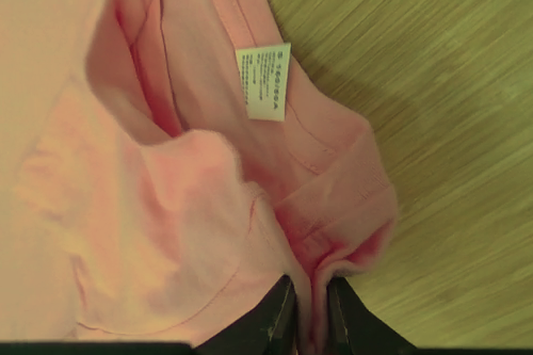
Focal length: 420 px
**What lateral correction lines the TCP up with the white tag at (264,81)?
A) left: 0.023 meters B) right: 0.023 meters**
A

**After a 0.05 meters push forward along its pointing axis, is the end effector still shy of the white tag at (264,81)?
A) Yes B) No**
A

